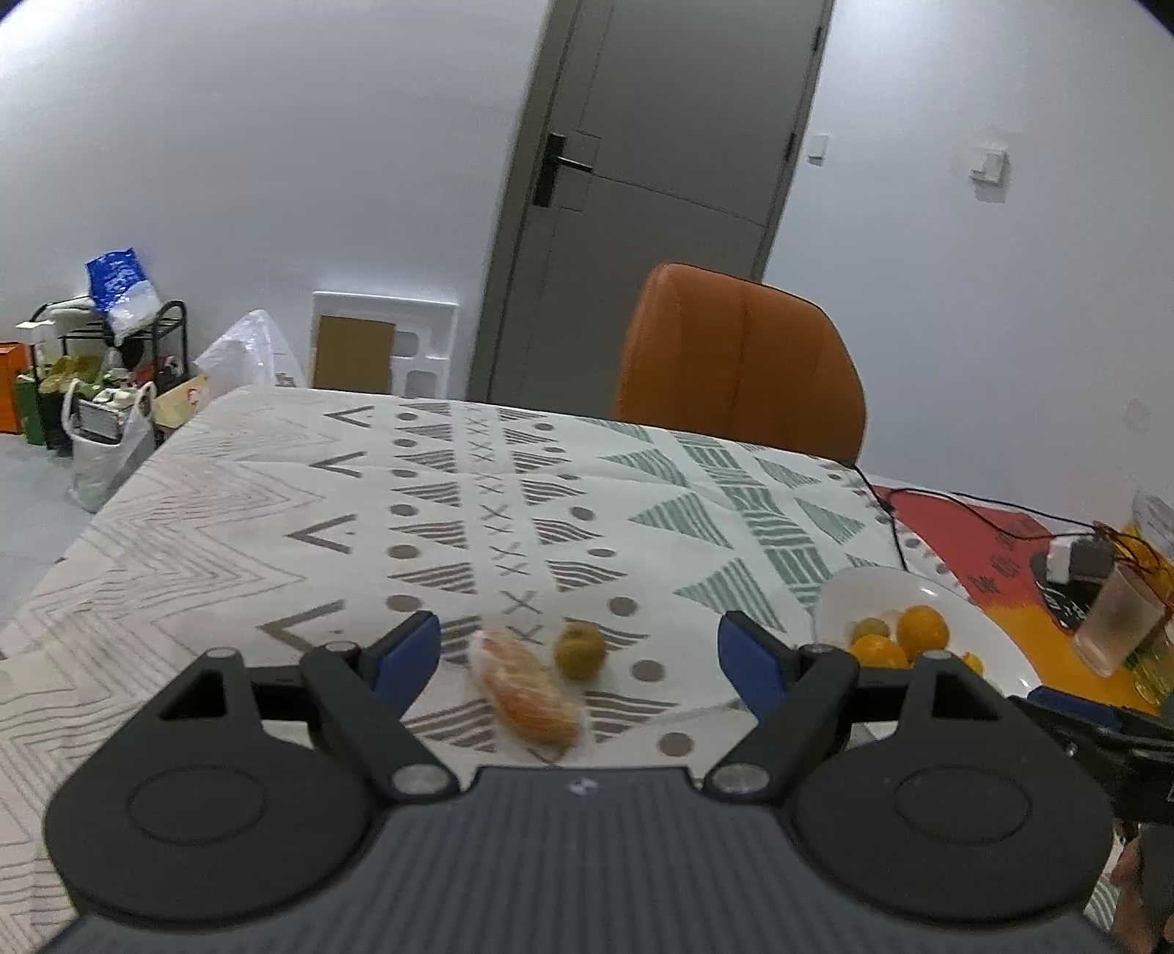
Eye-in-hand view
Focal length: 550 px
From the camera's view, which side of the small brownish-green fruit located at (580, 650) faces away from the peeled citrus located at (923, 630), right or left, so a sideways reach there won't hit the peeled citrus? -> left
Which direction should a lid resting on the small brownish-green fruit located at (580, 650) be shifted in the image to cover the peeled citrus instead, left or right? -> right
